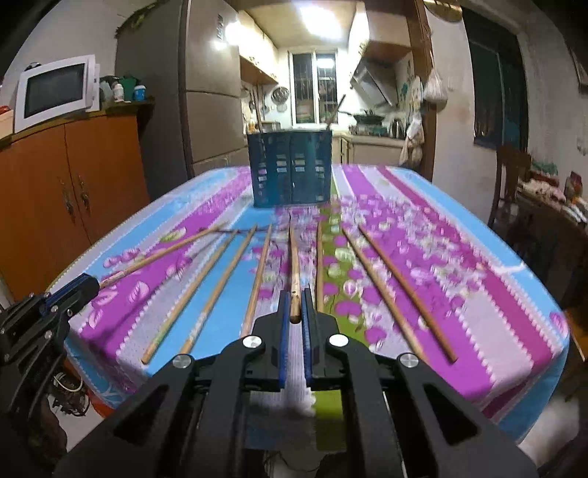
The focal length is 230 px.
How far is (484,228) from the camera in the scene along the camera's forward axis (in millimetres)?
317

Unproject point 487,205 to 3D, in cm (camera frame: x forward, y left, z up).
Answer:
(136.5, -161.2, 28.8)

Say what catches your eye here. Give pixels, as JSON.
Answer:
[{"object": "chair", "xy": [511, 184]}, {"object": "microwave", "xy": [58, 91]}]

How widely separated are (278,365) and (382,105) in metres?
2.805

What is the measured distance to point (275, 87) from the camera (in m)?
3.020

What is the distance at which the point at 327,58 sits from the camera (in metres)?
2.797

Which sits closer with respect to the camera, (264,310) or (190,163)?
(264,310)

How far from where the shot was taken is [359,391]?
52 millimetres

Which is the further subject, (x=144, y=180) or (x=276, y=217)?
(x=144, y=180)

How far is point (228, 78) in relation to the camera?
1.041 m

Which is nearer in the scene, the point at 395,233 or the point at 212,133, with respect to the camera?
the point at 395,233

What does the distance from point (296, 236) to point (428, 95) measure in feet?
4.925

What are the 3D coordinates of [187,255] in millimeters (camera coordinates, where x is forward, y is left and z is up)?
(282, 144, -22)

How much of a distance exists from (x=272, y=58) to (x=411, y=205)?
3.359 metres

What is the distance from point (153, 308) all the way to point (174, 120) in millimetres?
982

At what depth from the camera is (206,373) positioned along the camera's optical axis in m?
0.065

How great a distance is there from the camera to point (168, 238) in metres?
0.332

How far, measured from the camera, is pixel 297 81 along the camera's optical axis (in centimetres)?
306.0
